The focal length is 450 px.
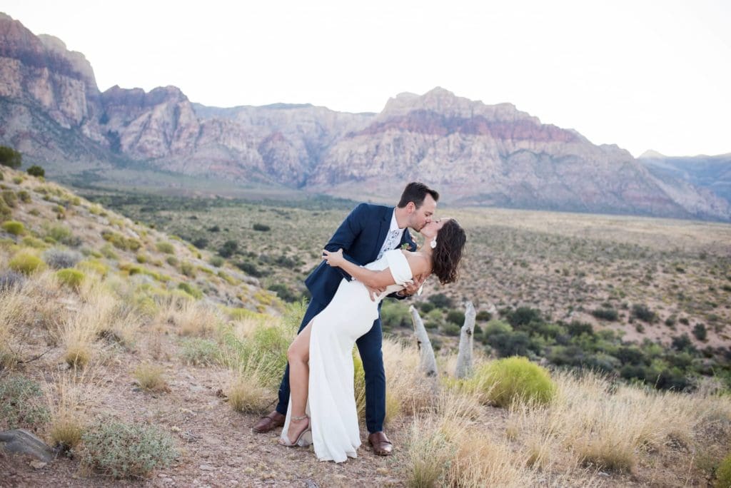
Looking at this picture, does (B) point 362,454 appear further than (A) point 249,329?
No

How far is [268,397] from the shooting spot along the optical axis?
14.4ft

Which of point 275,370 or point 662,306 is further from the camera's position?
point 662,306

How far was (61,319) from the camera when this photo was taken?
5.49m

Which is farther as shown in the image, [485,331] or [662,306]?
[662,306]

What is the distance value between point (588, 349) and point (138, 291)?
15.7 metres

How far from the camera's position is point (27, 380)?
11.5ft

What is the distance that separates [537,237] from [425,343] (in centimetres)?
4751

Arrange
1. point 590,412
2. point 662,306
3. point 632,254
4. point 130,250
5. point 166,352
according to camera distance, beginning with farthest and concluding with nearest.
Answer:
point 632,254, point 662,306, point 130,250, point 166,352, point 590,412

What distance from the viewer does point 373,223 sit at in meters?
3.64

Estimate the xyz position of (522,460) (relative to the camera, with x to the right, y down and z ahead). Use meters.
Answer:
(1.38, 1.91, 3.92)

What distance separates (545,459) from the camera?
13.0 ft

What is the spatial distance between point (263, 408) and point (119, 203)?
192 ft

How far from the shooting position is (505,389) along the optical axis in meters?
5.96

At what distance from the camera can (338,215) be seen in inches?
2729

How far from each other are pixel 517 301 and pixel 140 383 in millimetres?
22195

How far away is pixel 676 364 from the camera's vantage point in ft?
53.9

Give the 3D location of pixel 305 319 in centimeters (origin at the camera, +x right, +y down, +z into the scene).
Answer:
(-51, 65, 385)

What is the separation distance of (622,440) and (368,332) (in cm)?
274

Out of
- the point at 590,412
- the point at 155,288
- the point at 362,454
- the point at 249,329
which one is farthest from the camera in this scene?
the point at 155,288

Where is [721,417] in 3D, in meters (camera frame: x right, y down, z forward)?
(4.90, 2.39, 6.12)

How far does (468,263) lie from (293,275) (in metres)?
13.0

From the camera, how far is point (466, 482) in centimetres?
307
